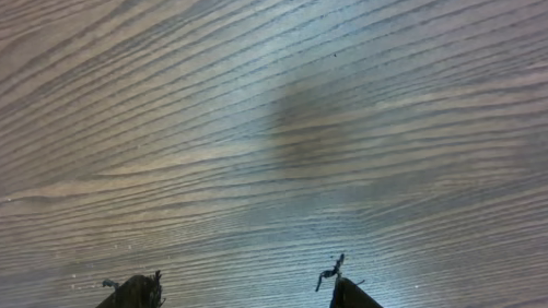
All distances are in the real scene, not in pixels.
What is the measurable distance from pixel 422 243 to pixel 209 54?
0.682 feet

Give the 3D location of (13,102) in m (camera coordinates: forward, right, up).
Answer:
(0.275, -0.214, 0.043)

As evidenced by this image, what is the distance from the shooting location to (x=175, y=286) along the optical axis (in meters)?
0.291

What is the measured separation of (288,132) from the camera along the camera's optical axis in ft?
0.853

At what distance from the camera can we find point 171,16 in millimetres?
253

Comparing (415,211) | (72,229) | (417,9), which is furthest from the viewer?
(72,229)

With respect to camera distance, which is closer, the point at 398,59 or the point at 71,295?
the point at 398,59

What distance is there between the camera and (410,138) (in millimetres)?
253

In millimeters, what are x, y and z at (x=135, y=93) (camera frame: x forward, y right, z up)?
(264, -106, 46)

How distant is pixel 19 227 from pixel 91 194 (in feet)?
0.268

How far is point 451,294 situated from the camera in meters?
0.271

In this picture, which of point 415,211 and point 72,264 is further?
point 72,264

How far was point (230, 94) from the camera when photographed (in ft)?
0.849

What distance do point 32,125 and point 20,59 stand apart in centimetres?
5.2

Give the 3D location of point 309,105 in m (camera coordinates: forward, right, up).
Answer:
(0.255, 0.024, 0.034)

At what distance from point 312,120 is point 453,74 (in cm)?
9.6

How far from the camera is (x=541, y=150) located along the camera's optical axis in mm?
248

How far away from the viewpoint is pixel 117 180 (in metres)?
0.279

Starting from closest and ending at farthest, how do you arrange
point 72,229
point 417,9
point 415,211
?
point 417,9
point 415,211
point 72,229

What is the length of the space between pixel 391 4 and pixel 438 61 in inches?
1.91

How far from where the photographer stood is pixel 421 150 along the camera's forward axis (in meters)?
0.254

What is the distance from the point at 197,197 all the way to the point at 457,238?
0.195 m
